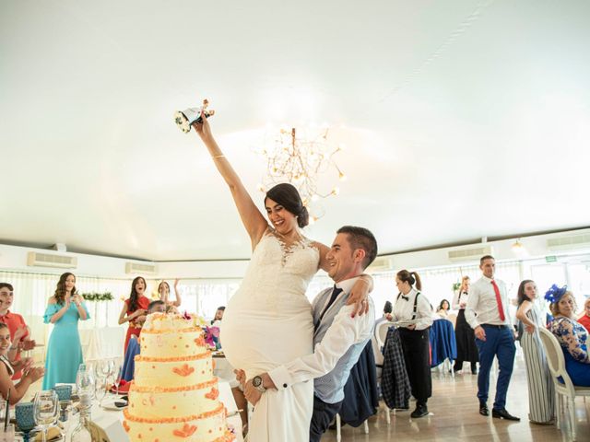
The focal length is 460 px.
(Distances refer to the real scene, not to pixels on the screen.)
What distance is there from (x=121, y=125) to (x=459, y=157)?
172 inches

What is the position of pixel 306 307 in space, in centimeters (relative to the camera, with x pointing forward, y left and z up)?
(190, -5, -36)

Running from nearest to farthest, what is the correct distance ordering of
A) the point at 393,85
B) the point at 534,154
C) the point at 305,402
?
the point at 305,402 < the point at 393,85 < the point at 534,154

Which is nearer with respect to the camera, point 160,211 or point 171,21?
point 171,21

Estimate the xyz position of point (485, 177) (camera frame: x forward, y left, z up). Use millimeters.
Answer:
(7078, -2933, 675)

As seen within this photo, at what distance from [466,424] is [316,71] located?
3.59 meters

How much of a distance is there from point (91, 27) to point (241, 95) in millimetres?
1609

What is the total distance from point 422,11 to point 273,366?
8.61 ft

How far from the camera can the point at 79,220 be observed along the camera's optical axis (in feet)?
28.7

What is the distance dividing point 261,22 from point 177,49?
0.70 metres

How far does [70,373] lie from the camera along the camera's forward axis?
5152mm

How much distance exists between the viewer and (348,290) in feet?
6.03

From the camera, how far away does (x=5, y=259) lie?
8898mm

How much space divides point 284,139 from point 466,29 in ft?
10.4

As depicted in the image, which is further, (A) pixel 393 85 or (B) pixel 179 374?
(A) pixel 393 85

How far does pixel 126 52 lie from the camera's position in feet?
11.2

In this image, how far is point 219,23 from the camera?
125 inches

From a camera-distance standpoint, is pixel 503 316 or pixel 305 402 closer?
pixel 305 402

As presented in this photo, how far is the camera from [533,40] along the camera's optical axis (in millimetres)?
3475

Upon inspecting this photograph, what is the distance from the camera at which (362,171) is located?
7.44m

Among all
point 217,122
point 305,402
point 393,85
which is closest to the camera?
point 305,402

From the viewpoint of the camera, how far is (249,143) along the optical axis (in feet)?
20.5

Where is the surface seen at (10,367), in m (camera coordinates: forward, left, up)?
(2.34, 1.45, -0.75)
